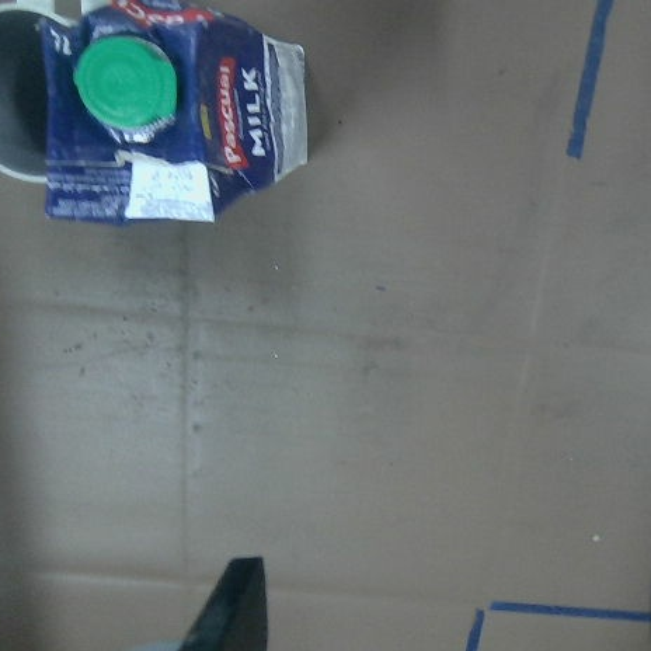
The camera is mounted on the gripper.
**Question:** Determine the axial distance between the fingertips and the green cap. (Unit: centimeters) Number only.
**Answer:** 7.6

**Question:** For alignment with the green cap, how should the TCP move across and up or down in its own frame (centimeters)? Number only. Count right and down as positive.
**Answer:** (-10.9, -14.0)

